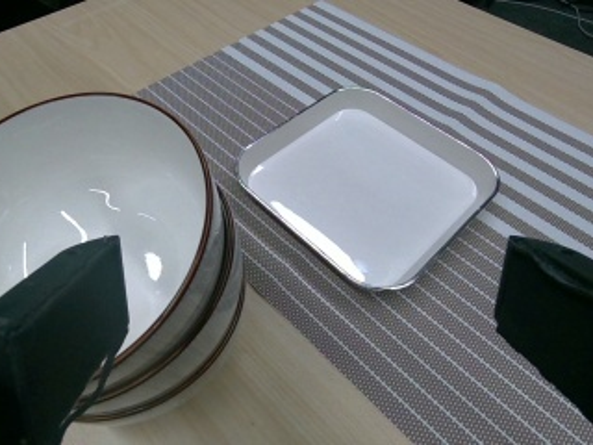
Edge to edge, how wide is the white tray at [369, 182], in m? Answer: Something like 0.149 m.
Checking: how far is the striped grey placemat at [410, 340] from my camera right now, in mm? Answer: 237 mm.
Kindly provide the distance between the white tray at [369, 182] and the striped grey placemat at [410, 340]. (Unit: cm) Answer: My estimate is 12.1 cm.
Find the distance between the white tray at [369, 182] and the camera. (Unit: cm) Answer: It's 30.5 cm away.
